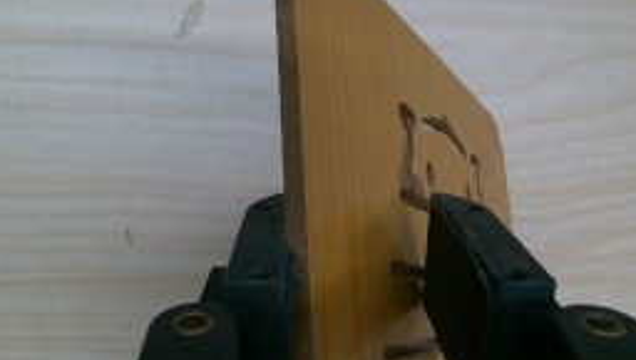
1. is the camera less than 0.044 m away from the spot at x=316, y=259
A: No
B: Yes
A
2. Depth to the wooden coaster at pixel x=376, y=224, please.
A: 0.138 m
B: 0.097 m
B
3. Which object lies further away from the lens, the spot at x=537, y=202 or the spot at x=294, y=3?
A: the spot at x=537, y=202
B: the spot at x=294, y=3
A
